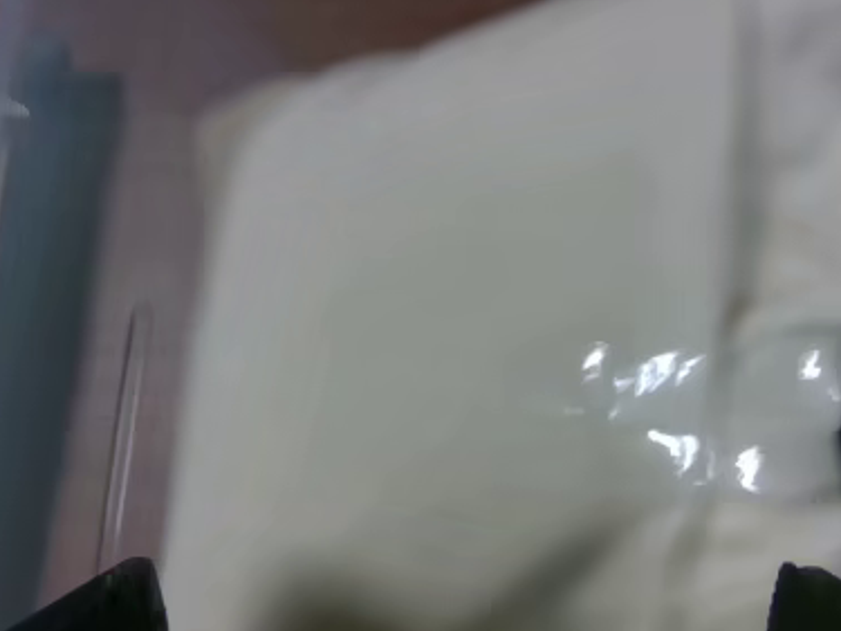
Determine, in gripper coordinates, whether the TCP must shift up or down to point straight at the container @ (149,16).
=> up
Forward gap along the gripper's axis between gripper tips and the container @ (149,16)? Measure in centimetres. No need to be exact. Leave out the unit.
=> 24
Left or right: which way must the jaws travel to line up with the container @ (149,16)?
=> left
